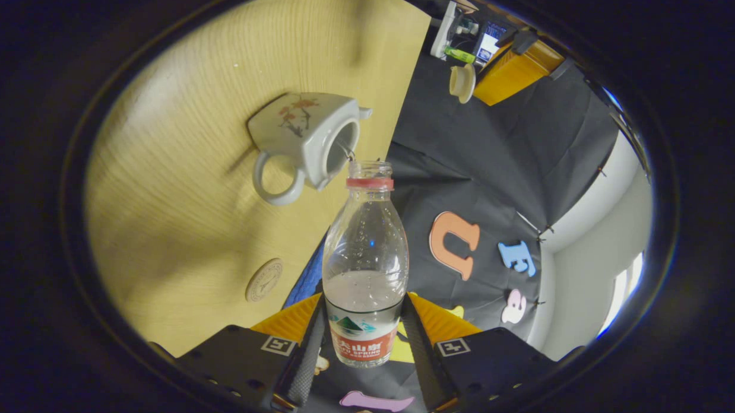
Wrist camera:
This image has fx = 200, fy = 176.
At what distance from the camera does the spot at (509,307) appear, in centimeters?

58.4

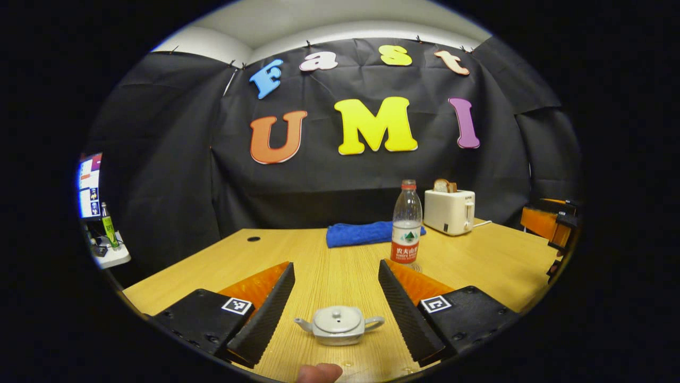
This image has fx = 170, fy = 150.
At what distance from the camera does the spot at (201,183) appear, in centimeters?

57.6

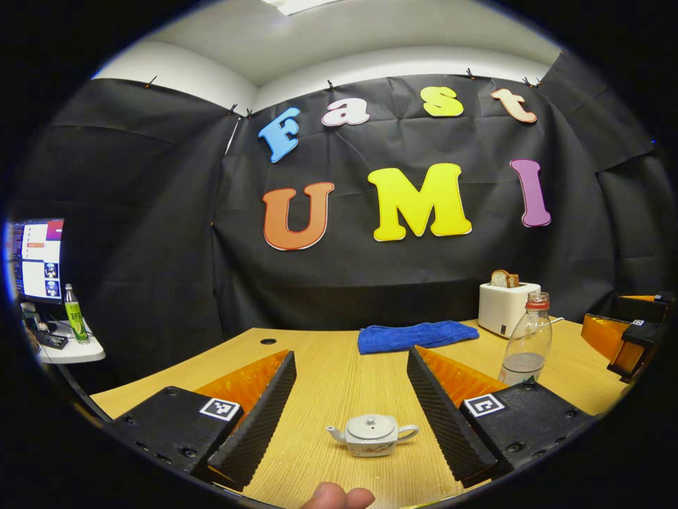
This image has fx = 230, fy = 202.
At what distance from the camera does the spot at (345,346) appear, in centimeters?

54.2

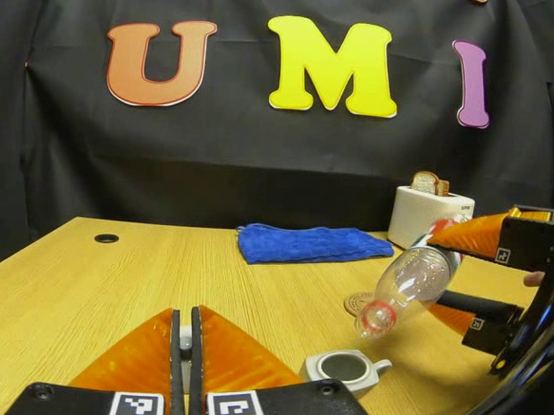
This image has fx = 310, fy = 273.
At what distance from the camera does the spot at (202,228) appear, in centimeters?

66.6

